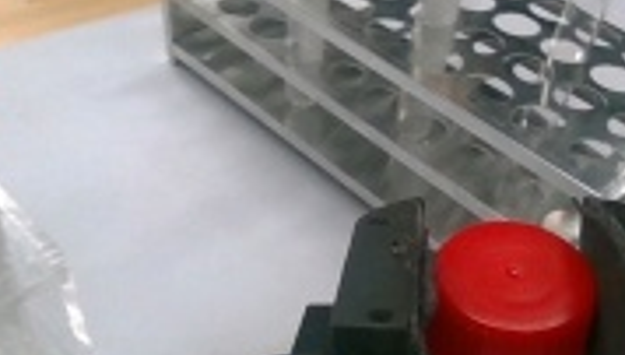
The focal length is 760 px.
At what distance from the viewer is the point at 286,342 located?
26.5 cm

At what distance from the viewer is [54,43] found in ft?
1.340

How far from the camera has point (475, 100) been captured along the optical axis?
0.254m

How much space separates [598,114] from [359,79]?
0.098 meters

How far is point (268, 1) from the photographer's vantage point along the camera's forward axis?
1.031 feet

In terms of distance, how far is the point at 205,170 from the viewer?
13.30 inches

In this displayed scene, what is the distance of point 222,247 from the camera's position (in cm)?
30.1

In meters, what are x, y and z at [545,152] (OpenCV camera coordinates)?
(0.073, -0.008, 0.232)

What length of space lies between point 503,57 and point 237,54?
0.138m

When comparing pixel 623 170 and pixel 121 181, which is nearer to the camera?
pixel 623 170

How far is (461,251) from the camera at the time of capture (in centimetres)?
10.6

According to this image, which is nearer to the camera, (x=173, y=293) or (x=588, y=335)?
(x=588, y=335)

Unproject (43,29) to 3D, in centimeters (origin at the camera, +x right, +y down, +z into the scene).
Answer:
(-14.7, -8.1, 46.2)

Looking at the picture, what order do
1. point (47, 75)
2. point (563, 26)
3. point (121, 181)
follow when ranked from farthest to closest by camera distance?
point (47, 75) > point (121, 181) > point (563, 26)

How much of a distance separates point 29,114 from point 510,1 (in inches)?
8.48

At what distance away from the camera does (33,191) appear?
323 millimetres

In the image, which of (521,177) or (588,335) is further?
(521,177)

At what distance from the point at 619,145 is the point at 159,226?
17.5 centimetres

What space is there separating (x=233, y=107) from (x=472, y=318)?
291 millimetres

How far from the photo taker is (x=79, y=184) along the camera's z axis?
0.326m

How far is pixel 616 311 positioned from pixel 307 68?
0.799 feet

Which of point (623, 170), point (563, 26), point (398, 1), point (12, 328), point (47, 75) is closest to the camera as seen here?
point (12, 328)

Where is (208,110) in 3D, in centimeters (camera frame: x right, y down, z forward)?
(-4.7, -3.0, 37.1)
